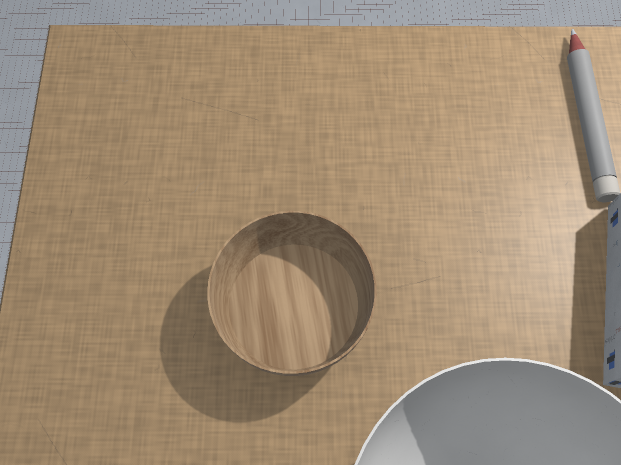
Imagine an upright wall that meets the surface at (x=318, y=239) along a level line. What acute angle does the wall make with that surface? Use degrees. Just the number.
19
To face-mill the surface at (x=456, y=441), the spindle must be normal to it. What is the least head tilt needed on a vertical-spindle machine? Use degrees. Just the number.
50
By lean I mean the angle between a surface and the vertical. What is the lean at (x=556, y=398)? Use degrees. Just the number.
20
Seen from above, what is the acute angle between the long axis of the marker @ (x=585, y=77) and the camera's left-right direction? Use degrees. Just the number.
88
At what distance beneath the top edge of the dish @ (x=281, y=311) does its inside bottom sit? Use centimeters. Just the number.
3.2
